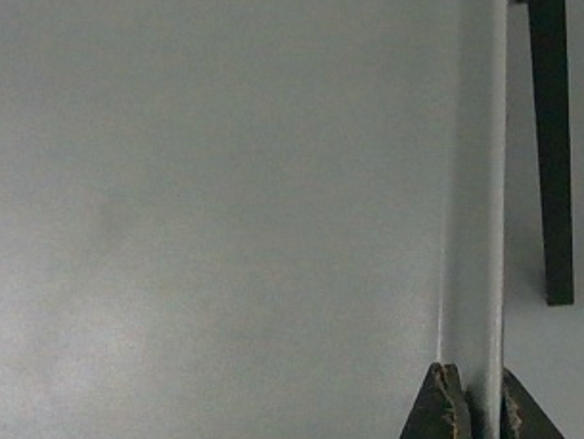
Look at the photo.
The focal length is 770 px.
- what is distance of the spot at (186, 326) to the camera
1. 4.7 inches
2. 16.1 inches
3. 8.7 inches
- 1
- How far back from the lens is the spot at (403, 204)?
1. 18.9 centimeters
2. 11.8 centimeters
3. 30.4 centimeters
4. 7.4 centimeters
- 2
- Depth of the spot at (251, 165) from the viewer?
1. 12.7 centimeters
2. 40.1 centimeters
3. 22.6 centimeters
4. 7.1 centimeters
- 1
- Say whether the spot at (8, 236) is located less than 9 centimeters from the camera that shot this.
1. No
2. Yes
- 1
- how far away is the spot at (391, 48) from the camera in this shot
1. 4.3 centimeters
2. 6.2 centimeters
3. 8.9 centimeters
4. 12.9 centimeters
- 4
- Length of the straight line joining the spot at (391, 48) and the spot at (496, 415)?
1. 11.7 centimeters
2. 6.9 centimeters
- 2
